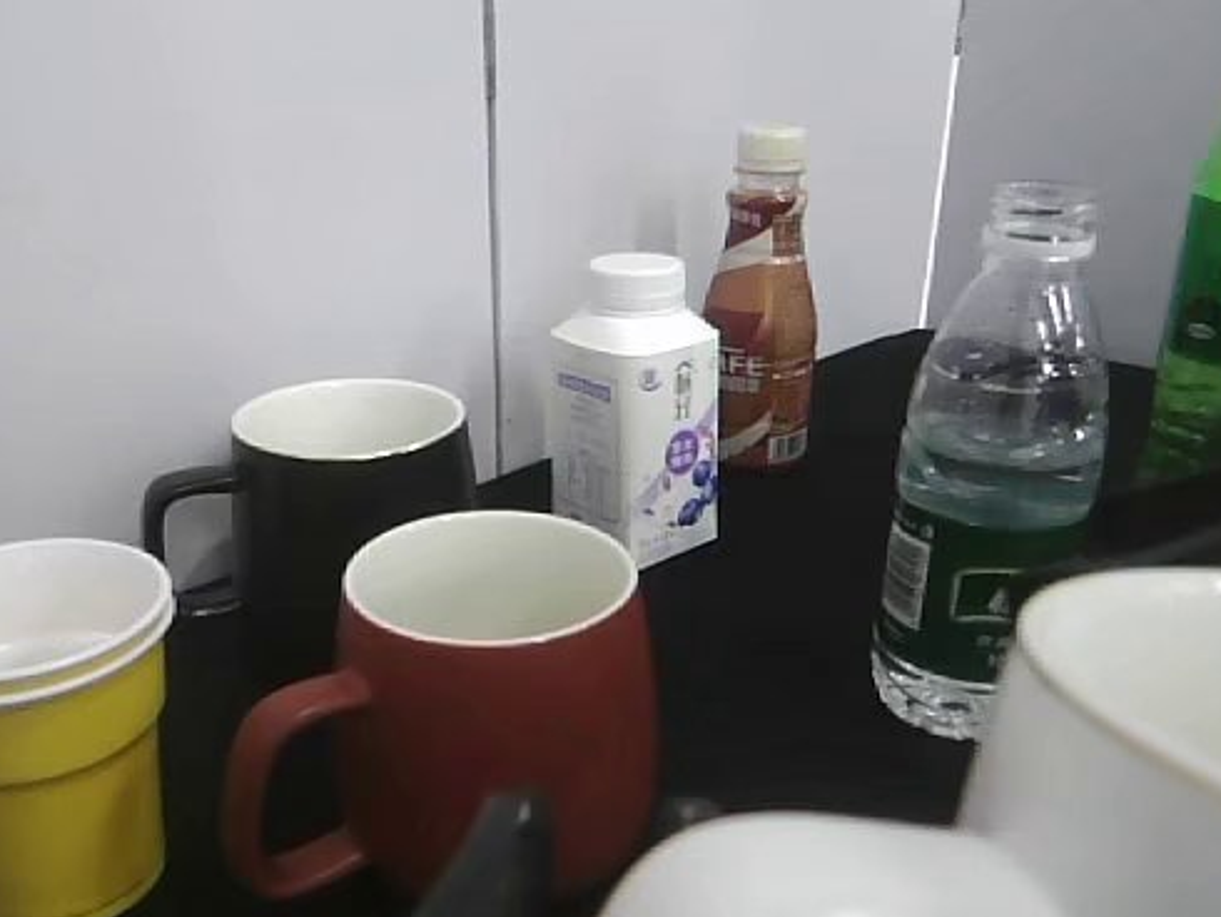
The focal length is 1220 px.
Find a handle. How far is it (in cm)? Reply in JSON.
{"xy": [302, 703], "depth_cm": 28.9}
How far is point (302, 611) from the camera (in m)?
0.403
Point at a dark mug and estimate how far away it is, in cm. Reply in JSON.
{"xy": [402, 459], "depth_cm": 39.6}
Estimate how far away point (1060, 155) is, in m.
0.785
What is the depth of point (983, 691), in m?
0.366
